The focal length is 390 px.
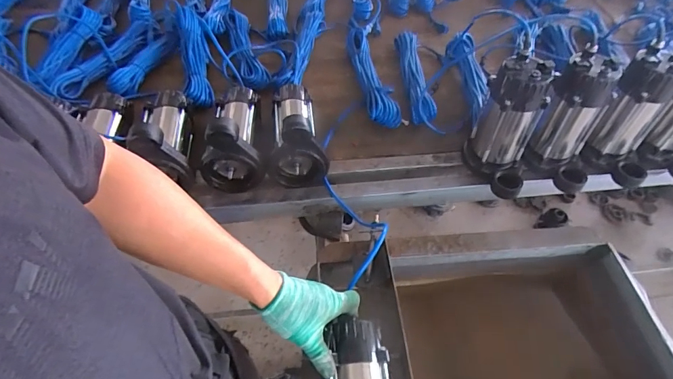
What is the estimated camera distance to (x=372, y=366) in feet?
1.656

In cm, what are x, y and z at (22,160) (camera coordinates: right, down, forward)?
(-20.5, -1.9, 25.2)

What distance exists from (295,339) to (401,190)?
406 millimetres

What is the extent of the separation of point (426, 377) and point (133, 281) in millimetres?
628

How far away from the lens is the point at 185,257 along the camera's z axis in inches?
17.28

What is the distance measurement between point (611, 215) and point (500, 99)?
134.0 cm

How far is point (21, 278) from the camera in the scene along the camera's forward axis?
0.684 ft

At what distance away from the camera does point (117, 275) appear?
0.285m

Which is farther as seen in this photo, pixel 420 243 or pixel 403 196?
pixel 403 196

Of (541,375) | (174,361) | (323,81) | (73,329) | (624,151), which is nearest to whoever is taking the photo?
(73,329)

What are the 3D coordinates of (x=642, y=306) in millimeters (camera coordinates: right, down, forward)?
(518, 197, 654)

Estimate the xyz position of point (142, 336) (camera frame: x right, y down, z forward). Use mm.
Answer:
(-154, 116, 306)

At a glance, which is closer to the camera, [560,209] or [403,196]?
[403,196]

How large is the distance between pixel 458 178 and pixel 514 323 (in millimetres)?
302

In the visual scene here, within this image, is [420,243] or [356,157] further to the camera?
[356,157]

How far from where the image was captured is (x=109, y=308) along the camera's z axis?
269 mm

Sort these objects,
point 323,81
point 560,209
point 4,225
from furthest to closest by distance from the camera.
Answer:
point 560,209 → point 323,81 → point 4,225

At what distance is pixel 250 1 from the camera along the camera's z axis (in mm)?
1344

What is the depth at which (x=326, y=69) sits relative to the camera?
3.459ft

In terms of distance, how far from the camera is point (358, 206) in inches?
32.76

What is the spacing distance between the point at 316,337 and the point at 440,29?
0.986m

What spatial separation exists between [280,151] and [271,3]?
68.9 centimetres

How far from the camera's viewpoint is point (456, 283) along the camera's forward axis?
0.801 meters
